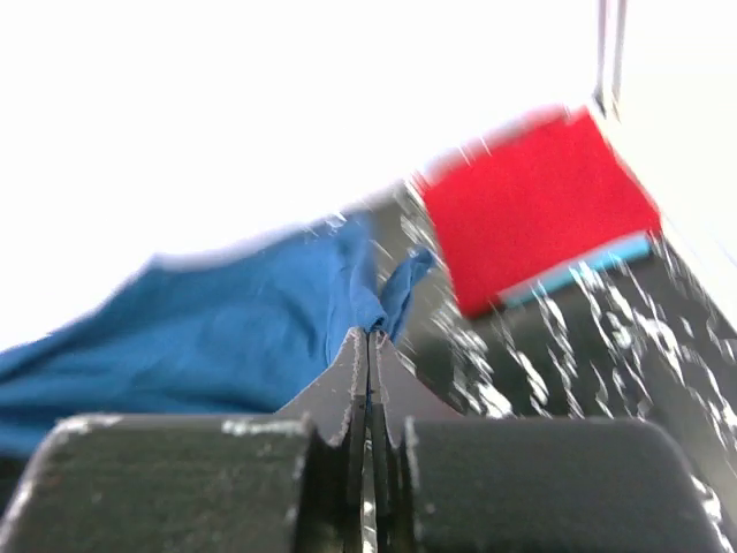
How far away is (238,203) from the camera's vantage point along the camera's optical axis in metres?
0.64

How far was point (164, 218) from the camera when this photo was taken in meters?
0.62

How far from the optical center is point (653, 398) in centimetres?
48.2

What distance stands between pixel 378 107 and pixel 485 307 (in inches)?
11.20

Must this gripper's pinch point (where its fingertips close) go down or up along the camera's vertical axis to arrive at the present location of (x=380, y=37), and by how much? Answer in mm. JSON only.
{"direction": "up", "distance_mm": 280}

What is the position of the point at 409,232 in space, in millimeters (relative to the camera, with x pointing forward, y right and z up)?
(699, 56, 76)

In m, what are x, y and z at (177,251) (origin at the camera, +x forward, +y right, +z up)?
(0.689, -0.299, 0.046)

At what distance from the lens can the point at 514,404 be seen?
53.9cm

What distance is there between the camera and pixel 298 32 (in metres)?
0.45

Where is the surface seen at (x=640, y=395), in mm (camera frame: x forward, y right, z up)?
(488, 293, -125)

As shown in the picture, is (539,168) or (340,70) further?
(539,168)

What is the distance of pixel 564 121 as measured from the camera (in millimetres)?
632

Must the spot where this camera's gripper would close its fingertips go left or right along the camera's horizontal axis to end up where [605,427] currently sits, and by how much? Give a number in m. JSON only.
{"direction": "right", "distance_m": 0.019}

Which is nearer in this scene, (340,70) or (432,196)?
(340,70)

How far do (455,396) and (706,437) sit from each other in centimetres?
26.3

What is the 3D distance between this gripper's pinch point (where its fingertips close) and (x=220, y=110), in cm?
44.5

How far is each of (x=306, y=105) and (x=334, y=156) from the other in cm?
9.3

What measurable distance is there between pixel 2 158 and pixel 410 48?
1.507ft

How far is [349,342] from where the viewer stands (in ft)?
0.43

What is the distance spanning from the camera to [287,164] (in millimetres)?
598

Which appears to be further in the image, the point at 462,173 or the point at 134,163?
the point at 462,173

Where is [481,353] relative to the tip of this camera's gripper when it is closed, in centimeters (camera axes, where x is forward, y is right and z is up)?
(43.1, 14.2, -7.3)

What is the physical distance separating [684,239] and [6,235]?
2.760ft

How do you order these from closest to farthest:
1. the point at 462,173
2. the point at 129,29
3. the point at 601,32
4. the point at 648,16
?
the point at 129,29, the point at 648,16, the point at 601,32, the point at 462,173

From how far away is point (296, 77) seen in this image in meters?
0.49

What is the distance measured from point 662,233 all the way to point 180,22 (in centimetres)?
56.7

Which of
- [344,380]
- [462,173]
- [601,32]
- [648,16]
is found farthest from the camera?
[462,173]
